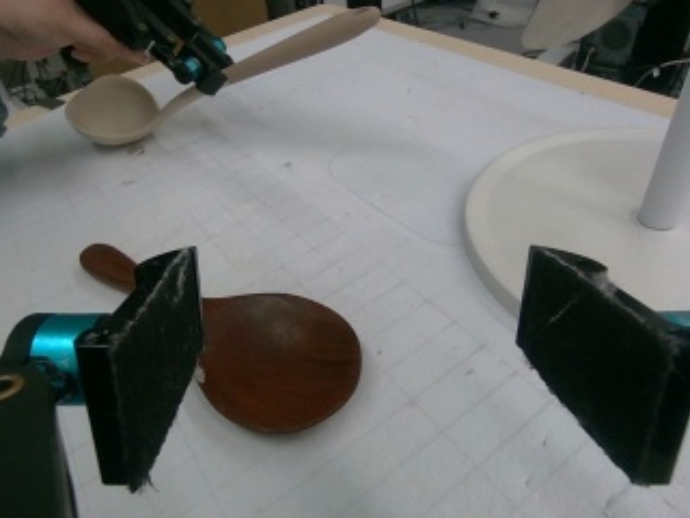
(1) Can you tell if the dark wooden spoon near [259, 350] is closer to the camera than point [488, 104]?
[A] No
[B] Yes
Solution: B
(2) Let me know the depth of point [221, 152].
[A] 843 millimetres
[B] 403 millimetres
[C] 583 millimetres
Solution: B
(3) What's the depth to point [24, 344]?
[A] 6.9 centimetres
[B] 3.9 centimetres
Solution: A
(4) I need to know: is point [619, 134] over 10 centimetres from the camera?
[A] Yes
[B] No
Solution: A
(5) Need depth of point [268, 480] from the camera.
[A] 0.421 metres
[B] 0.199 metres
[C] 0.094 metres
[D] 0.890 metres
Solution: B
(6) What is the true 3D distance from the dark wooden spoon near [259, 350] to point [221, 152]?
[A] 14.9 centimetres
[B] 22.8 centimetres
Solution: B
